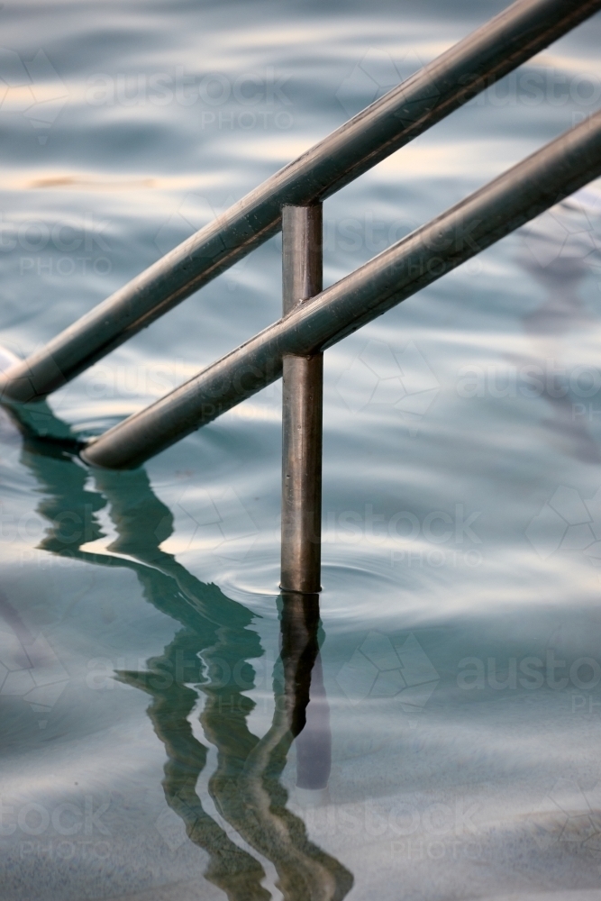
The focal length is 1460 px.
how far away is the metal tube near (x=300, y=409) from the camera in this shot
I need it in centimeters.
It's about 162.8 centimeters away.
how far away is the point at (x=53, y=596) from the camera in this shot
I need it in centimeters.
It's about 174.6 centimeters away.
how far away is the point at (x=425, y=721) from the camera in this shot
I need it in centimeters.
It's about 153.5 centimeters away.
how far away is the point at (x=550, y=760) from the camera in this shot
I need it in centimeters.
It's about 147.1 centimeters away.
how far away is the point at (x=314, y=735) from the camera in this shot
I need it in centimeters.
It's about 150.2 centimeters away.
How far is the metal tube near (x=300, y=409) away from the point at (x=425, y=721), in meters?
It's about 0.368 meters.
